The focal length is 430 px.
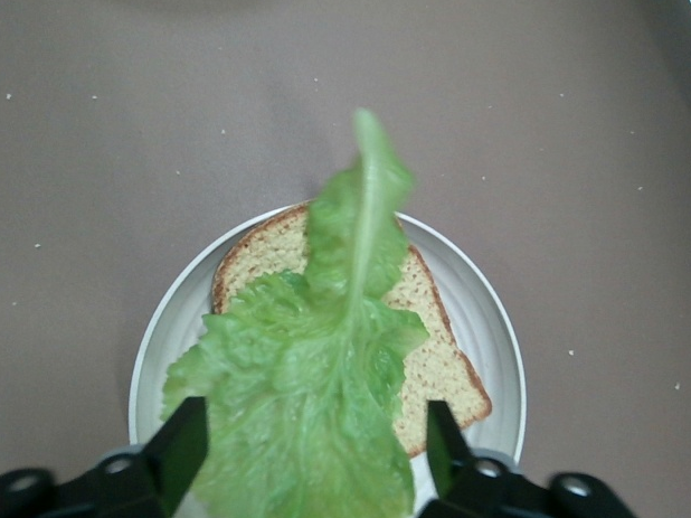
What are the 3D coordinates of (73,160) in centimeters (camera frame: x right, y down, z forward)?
(-14.7, -5.3, 23.3)

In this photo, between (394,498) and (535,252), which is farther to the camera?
(535,252)

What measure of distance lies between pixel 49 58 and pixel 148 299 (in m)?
0.147

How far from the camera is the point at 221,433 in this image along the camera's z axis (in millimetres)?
186

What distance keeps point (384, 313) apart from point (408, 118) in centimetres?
14.9

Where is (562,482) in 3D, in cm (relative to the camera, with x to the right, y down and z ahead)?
(5.1, 5.3, 10.1)

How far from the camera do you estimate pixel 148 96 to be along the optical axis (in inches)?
9.77

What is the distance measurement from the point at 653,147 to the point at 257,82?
11.60 inches

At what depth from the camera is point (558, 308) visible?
0.919 ft

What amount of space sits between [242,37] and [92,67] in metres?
0.088

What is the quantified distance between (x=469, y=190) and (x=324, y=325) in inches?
5.86

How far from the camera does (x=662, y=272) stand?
0.303 metres

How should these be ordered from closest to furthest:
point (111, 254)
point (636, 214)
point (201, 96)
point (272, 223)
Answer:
point (272, 223)
point (111, 254)
point (201, 96)
point (636, 214)

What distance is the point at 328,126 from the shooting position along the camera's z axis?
0.882 ft

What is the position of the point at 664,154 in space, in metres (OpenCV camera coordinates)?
(0.243, -0.079, 0.324)

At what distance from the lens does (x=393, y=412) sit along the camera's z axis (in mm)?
205

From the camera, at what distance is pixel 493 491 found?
10.0cm

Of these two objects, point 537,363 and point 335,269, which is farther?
point 537,363

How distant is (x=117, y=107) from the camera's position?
9.58 inches

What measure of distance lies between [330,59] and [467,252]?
0.499ft

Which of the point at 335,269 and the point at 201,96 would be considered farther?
the point at 201,96

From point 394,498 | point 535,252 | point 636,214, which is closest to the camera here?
point 394,498

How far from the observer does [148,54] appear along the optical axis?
0.253 meters
